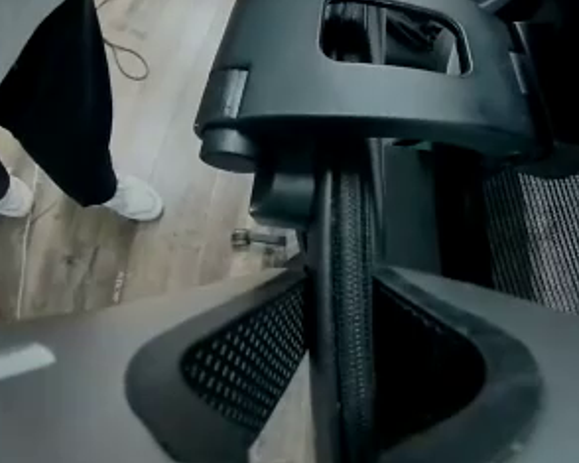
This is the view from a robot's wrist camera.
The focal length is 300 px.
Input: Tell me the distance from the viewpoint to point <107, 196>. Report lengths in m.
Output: Point <107, 196> sits about 0.787 m away.
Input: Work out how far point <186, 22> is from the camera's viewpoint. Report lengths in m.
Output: 0.973 m from the camera.
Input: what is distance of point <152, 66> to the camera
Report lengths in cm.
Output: Maybe 93.1 cm.
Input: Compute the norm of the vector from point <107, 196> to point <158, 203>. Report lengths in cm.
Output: They're about 15.7 cm apart.
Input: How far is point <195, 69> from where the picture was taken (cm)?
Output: I'd estimate 98.5 cm.
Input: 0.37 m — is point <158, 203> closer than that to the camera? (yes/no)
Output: No
